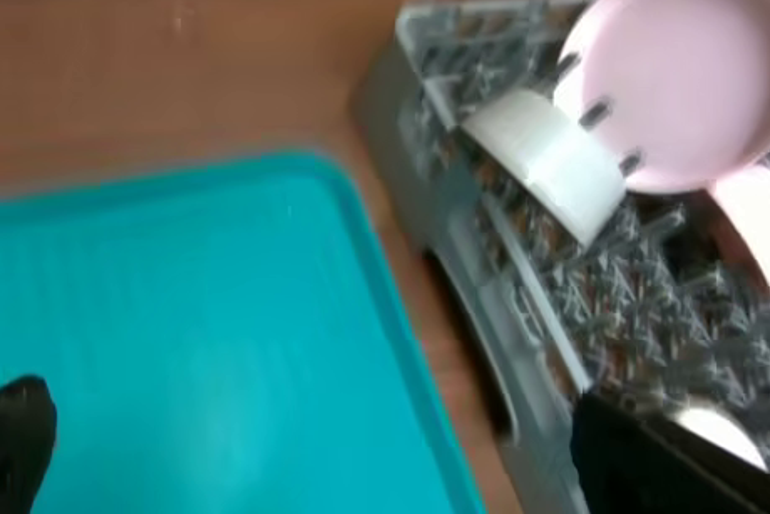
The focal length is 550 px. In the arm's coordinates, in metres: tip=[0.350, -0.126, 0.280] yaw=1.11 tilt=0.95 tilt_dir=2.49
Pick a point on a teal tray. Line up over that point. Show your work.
Teal tray: pixel (186, 290)
Going straight down, the gripper lands at: (196, 462)
Gap right in the picture ≈ -0.019 m
Gap up in the picture ≈ 0.112 m
Picture right, in the arm's axes = (cos(yaw), sin(yaw)) = (cos(1.11), sin(1.11)) = (0.445, 0.896)
Picture up, in the arm's axes = (-sin(yaw), cos(yaw)) = (-0.896, 0.445)
Move = gap right · picture right + gap up · picture up = -0.019 · (0.445, 0.896) + 0.112 · (-0.896, 0.445) = (-0.109, 0.033) m
Goal = tip + move = (0.350, -0.126) + (-0.109, 0.033) = (0.241, -0.093) m
Length of the move = √((-0.109)² + 0.033²) = 0.114 m
Lined up before the move (within 0.02 m)? 0.114 ≥ 0.02, so no
